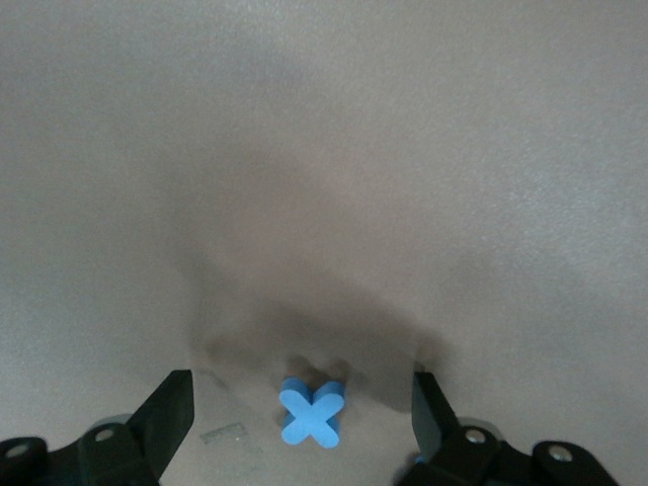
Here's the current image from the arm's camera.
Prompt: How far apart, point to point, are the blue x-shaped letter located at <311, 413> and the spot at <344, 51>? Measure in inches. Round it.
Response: Roughly 5 in.

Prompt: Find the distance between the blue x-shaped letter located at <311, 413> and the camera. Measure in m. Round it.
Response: Approximately 0.14 m.

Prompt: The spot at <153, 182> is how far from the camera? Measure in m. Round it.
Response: The spot at <153, 182> sits about 0.14 m away.

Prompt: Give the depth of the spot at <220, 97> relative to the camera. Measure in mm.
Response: Estimated at 127 mm.

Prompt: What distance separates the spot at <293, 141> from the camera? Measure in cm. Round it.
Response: Approximately 13 cm.

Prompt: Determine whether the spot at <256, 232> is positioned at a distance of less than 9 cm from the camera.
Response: Nope.

